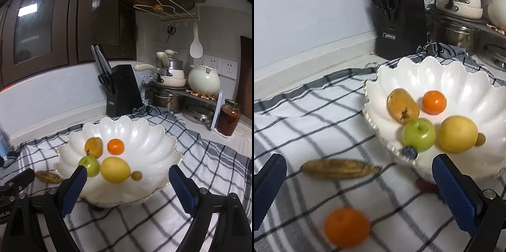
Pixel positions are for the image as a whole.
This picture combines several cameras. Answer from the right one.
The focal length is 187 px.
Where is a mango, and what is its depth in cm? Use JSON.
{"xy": [402, 106], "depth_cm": 28.7}
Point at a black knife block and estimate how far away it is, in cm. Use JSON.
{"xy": [399, 18], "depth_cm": 43.7}
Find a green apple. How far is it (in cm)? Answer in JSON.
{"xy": [419, 134], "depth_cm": 23.7}
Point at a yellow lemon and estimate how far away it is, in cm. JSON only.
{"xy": [458, 133], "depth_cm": 22.6}
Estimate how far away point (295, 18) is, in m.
0.37
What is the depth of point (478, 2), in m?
0.47
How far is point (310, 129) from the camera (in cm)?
30.8
